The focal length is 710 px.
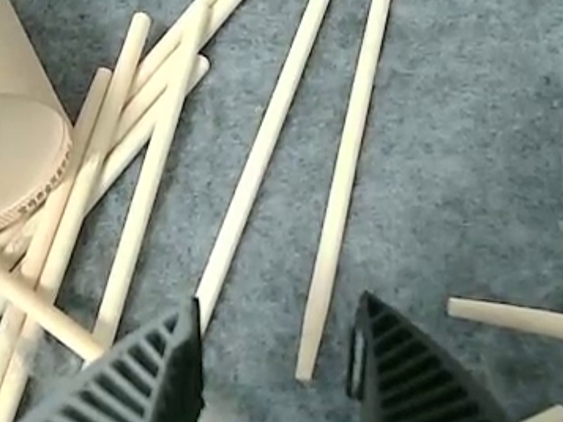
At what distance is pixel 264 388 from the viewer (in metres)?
0.17

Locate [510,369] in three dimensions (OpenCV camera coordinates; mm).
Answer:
(54, 38, 169)

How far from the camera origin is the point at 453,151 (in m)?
0.19

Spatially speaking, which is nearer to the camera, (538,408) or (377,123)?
(538,408)

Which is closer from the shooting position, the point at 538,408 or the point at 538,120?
the point at 538,408

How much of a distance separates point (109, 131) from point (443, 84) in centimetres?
9.5

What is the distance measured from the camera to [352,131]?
197 mm

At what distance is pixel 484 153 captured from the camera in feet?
0.63

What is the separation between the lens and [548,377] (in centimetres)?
16.8

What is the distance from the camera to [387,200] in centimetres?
19.1

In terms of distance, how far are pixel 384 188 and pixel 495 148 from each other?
3.2 cm

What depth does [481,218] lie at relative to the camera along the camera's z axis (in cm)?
18.6

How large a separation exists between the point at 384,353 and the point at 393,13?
0.442 ft

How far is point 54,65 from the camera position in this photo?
0.22 metres

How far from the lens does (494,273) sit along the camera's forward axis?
7.05 inches

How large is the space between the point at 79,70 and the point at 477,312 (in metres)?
0.14

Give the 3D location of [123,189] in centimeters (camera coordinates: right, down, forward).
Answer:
(-4.4, -0.6, 20.0)

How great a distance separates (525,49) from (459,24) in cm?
2.0

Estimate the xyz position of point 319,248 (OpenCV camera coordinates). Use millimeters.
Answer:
(10, 10, 185)

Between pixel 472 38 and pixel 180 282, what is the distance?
0.11 metres
